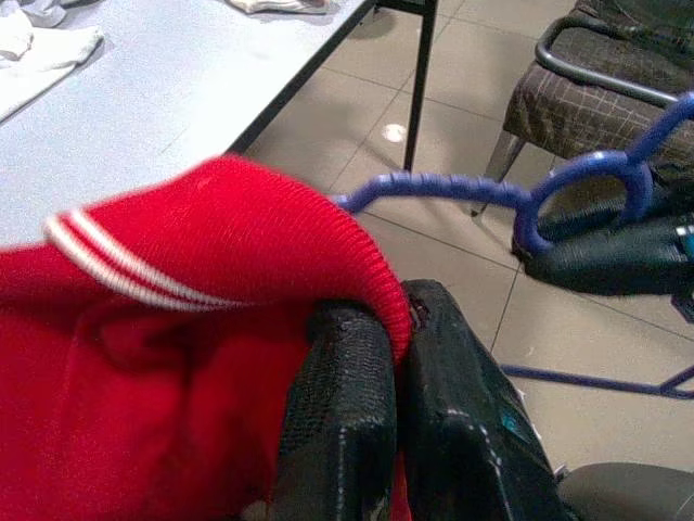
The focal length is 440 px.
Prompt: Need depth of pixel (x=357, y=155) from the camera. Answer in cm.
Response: That's 136.6 cm.

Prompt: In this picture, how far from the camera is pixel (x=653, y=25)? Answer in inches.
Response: It's 37.2 in away.

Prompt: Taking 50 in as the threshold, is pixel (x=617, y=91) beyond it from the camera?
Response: No

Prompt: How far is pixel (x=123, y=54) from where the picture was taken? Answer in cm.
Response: The camera is 40.2 cm from pixel (x=123, y=54).

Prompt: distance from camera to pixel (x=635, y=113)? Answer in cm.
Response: 84.0 cm, roughly.

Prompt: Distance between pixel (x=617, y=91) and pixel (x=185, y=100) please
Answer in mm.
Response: ~846 mm

